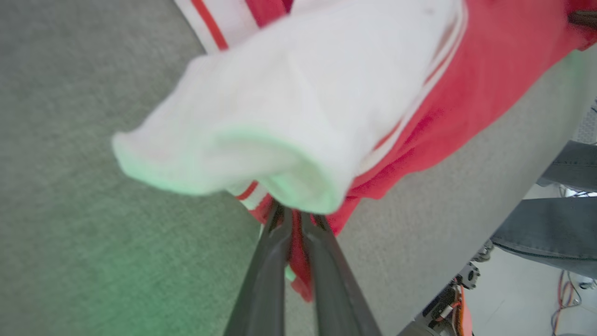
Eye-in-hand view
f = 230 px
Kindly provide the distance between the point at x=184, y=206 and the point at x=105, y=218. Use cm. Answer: 2.7 centimetres
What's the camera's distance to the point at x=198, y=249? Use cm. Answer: 9.1 centimetres
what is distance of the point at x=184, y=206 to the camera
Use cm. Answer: 8.8 centimetres
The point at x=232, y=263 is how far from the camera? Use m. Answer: 0.096 metres
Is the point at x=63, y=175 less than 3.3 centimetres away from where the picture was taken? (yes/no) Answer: no
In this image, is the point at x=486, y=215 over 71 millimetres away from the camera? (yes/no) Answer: yes
